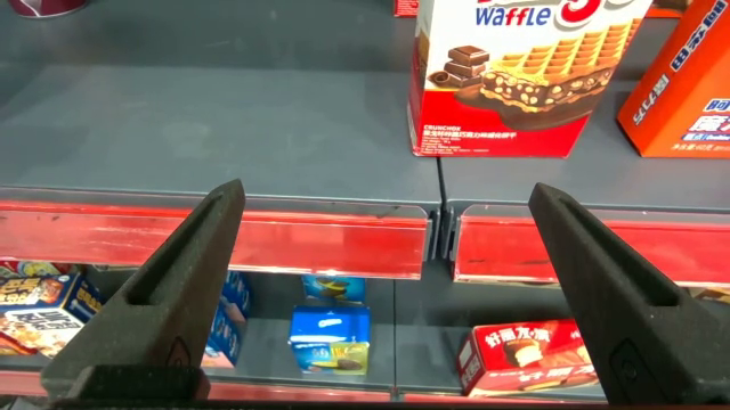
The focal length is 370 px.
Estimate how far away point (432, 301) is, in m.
0.590
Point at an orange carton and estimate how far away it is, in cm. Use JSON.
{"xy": [675, 109], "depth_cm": 20.0}
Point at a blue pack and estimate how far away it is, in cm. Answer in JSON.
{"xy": [331, 329], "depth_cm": 43.6}
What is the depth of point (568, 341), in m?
0.439
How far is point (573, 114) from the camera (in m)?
0.199
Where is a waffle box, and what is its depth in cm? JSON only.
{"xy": [516, 58], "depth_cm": 17.6}
